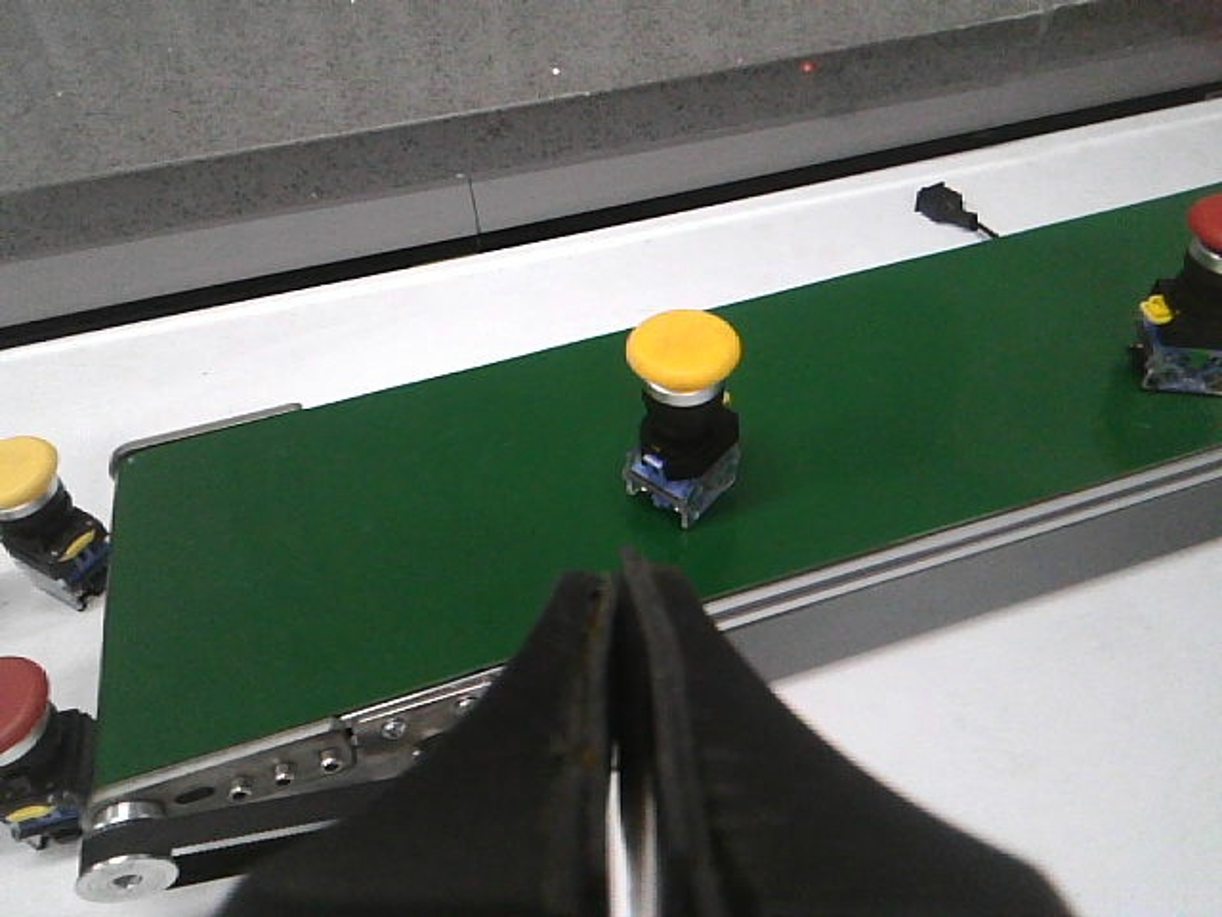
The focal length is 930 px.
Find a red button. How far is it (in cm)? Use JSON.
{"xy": [23, 679], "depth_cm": 31.3}
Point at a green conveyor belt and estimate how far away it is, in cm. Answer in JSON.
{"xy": [319, 562], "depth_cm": 34.6}
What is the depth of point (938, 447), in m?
0.37
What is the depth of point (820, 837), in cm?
6.3
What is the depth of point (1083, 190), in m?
0.60
